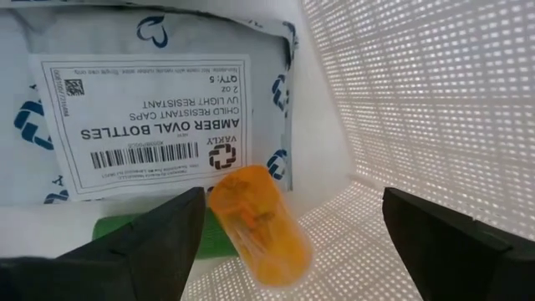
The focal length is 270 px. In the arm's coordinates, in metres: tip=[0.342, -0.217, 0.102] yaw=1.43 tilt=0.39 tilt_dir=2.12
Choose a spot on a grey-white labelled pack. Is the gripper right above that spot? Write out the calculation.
Grey-white labelled pack: at (150, 109)
Spot straight below the gripper: (262, 171)
Offset right in the picture ≈ -0.061 m
Offset up in the picture ≈ 0.036 m
Picture right, in the arm's axes = (cos(yaw), sin(yaw)) = (cos(1.43), sin(1.43)) = (0.140, 0.990)
Picture up, in the arm's axes = (-sin(yaw), cos(yaw)) = (-0.990, 0.140)
Move = offset right × picture right + offset up × picture up = -0.061 × (0.140, 0.990) + 0.036 × (-0.990, 0.140) = (-0.044, -0.055) m
New position = tip + move = (0.342, -0.217) + (-0.044, -0.055) = (0.298, -0.272) m
Length of the move = √((-0.044)² + (-0.055)²) = 0.070 m
Lined up (within 0.02 m)? 0.070 ≥ 0.02, so no
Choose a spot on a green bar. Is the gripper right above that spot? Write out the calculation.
Green bar: at (219, 242)
Spot straight below the gripper: (262, 171)
Offset right in the picture ≈ -0.025 m
Offset up in the picture ≈ -0.050 m
Picture right, in the arm's axes = (cos(yaw), sin(yaw)) = (cos(1.43), sin(1.43)) = (0.140, 0.990)
Picture up, in the arm's axes = (-sin(yaw), cos(yaw)) = (-0.990, 0.140)
Move = offset right × picture right + offset up × picture up = -0.025 × (0.140, 0.990) + (-0.050) × (-0.990, 0.140) = (0.046, -0.032) m
New position = tip + move = (0.342, -0.217) + (0.046, -0.032) = (0.388, -0.249) m
Length of the move = √(0.046² + (-0.032)²) = 0.056 m
Lined up (within 0.02 m)? 0.056 ≥ 0.02, so no
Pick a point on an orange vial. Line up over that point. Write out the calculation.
Orange vial: at (254, 221)
Spot straight below the gripper: (262, 171)
Offset right in the picture ≈ -0.007 m
Offset up in the picture ≈ -0.028 m
Picture right, in the arm's axes = (cos(yaw), sin(yaw)) = (cos(1.43), sin(1.43)) = (0.140, 0.990)
Picture up, in the arm's axes = (-sin(yaw), cos(yaw)) = (-0.990, 0.140)
Move = offset right × picture right + offset up × picture up = -0.007 × (0.140, 0.990) + (-0.028) × (-0.990, 0.140) = (0.027, -0.011) m
New position = tip + move = (0.342, -0.217) + (0.027, -0.011) = (0.369, -0.228) m
Length of the move = √(0.027² + (-0.011)²) = 0.029 m
Already lined up (within 0.02 m)? 0.029 ≥ 0.02, so no
